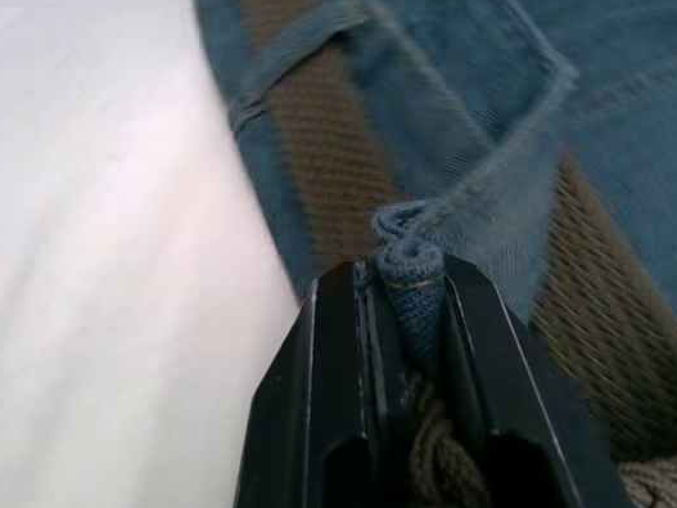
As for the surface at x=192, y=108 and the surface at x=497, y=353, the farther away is the surface at x=192, y=108.
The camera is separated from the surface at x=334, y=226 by 15.0cm.
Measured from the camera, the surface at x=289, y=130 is 17.1cm away.
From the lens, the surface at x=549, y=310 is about 11.4cm away.
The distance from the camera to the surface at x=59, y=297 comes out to 18.7cm.
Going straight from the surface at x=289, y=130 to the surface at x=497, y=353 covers 12.6cm.
